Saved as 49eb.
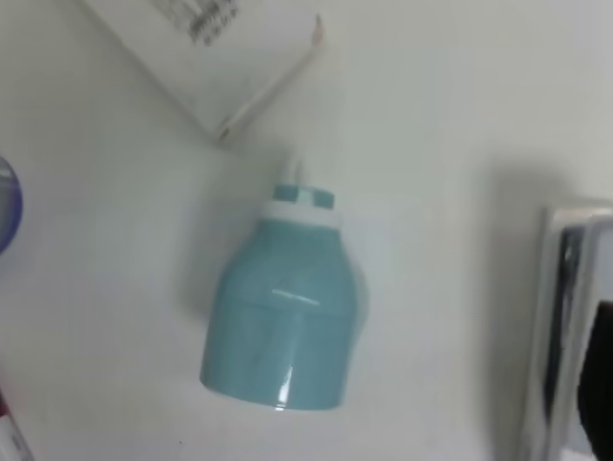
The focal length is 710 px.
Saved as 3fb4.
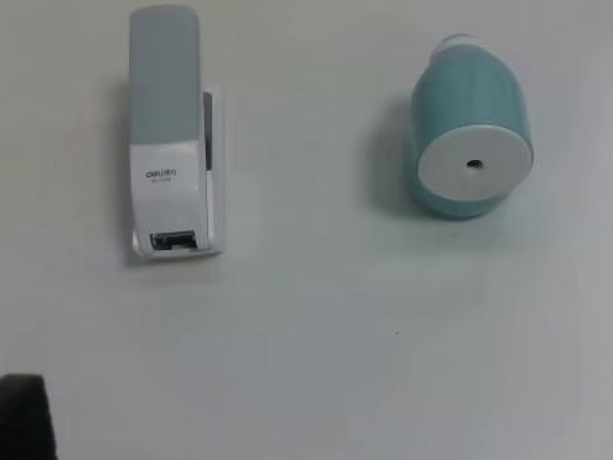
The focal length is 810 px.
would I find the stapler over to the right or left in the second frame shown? left
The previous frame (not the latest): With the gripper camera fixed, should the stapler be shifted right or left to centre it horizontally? left
